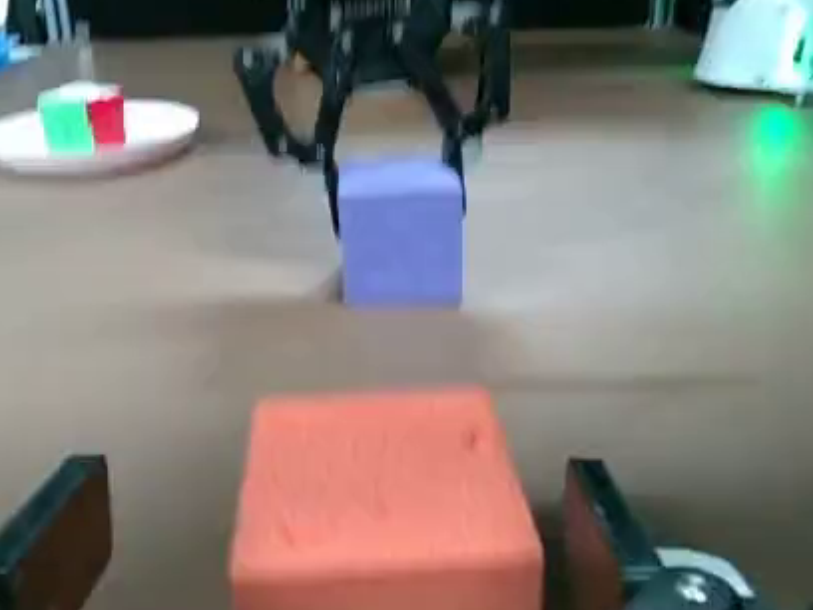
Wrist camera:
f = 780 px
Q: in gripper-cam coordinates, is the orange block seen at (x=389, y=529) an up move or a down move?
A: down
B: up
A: A: down
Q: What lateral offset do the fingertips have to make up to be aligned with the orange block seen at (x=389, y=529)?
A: right 10 mm
